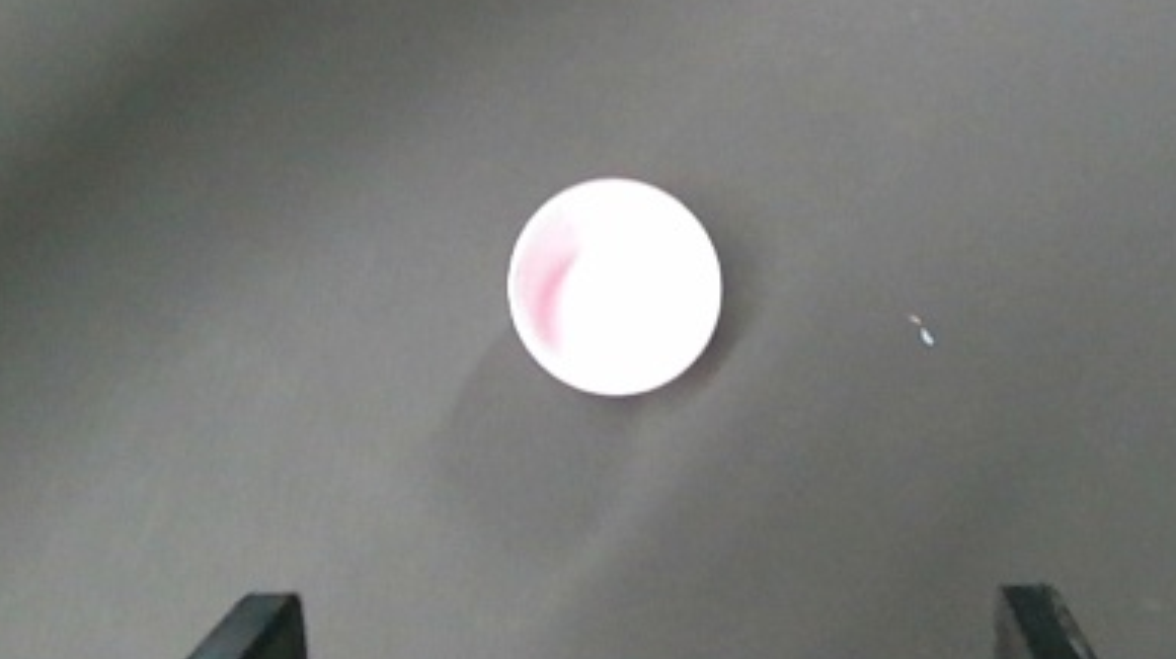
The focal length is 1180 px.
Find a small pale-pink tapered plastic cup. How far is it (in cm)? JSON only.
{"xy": [615, 286], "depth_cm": 45.4}
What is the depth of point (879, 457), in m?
0.512
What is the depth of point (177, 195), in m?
0.479
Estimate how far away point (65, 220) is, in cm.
47.0
